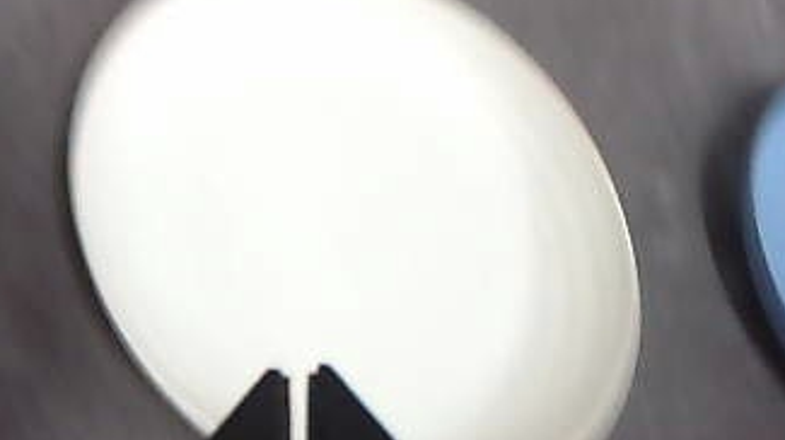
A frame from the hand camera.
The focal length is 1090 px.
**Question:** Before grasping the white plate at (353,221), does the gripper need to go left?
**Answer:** nope

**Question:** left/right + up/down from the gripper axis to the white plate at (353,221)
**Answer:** The gripper should go 1.7 cm to the right and 8.9 cm down.

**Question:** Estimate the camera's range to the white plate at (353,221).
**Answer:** I'd say 38.0 cm.

